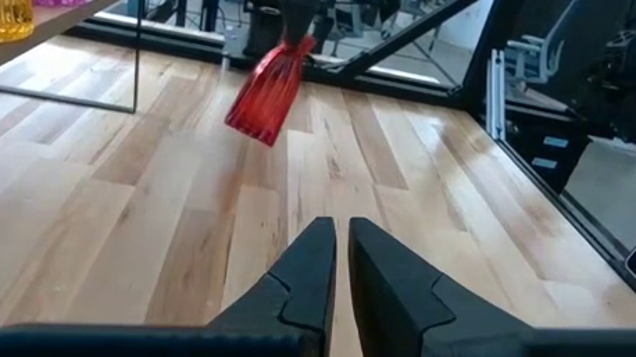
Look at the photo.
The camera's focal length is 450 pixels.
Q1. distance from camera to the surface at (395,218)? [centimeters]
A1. About 42.9 centimeters

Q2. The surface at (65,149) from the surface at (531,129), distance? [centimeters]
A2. About 73.5 centimeters

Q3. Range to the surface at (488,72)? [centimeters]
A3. About 73.5 centimeters

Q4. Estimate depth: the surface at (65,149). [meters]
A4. About 0.403 meters

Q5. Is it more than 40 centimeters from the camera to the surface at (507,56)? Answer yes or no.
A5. Yes

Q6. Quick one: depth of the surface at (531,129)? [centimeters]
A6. About 80.8 centimeters

